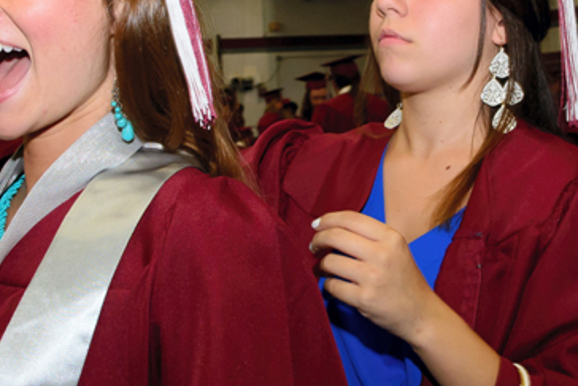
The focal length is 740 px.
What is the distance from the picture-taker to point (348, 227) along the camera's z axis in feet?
3.86

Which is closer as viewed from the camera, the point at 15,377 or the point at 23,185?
the point at 15,377

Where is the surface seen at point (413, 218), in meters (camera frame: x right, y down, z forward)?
(0.27, 0.05, 1.62)

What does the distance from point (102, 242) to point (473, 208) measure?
790mm

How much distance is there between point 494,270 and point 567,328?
6.2 inches

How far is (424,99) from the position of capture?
1653 mm

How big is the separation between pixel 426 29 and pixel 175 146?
2.23 feet

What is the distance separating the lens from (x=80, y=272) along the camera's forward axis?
94 centimetres

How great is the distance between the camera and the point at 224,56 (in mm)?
13930

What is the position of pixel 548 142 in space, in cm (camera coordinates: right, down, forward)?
(54, -11, 157)

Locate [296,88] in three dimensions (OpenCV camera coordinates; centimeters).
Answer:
(14, -207, 1458)

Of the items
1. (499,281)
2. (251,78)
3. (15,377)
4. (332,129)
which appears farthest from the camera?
(251,78)

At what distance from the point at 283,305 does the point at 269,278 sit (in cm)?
4

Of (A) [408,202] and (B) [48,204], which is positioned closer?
(B) [48,204]

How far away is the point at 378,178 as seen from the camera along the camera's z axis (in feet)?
5.72

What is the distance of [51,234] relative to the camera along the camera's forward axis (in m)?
1.01

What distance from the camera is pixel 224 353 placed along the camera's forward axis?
897mm

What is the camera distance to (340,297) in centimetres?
118

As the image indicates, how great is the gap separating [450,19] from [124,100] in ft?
2.51

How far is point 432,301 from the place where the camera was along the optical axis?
4.04ft

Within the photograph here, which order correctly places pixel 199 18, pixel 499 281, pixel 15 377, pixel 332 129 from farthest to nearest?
pixel 332 129 > pixel 499 281 > pixel 199 18 > pixel 15 377

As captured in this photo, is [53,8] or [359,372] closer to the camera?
[53,8]

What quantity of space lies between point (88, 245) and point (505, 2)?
3.53 feet
